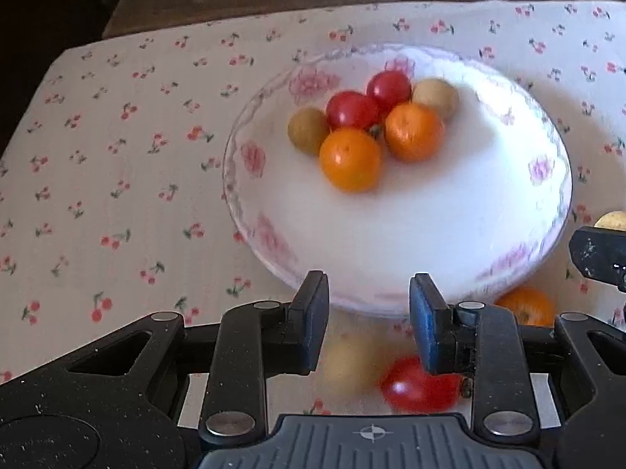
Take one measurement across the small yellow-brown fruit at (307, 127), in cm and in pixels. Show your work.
Physical size ≈ 2.4 cm
Edge pixels: (298, 148), (317, 109)
Size in pixels = √((317 - 298)² + (148 - 109)²) = 43 px
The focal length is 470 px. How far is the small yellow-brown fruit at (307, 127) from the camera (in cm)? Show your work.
Distance = focal length · physical size / size in pixels = 470 · 2.4 / 43 = 26.2 cm
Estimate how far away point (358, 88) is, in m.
0.31
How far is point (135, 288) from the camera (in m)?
0.23
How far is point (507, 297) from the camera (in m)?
0.21
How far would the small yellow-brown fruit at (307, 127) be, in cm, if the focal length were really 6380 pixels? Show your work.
Distance = focal length · physical size / size in pixels = 6380 · 2.4 / 43 = 356.1 cm
